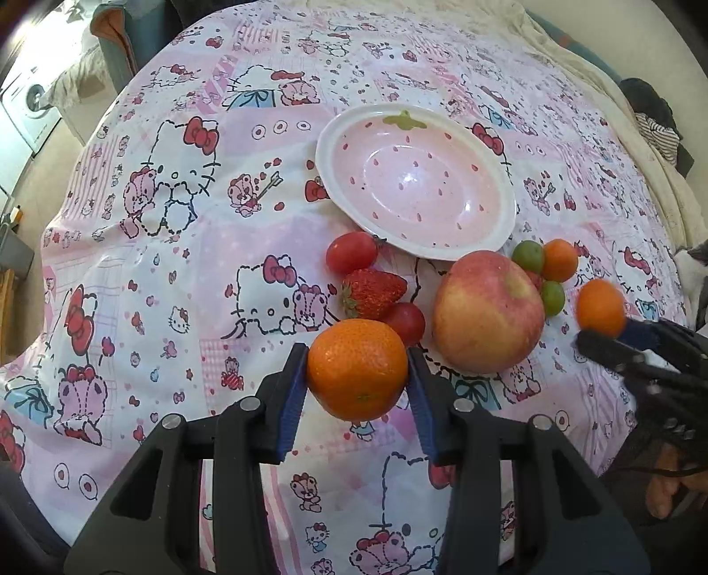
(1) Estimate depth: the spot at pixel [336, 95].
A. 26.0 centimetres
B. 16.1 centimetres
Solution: A. 26.0 centimetres
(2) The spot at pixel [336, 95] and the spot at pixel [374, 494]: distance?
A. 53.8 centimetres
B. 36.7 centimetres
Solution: B. 36.7 centimetres
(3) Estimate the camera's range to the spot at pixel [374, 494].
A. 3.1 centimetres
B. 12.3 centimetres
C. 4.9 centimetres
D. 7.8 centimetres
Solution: B. 12.3 centimetres
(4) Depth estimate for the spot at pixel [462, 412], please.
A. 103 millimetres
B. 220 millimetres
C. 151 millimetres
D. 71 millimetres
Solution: D. 71 millimetres
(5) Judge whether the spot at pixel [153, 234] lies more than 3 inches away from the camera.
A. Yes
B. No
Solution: A. Yes
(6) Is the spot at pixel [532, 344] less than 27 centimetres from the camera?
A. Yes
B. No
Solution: A. Yes
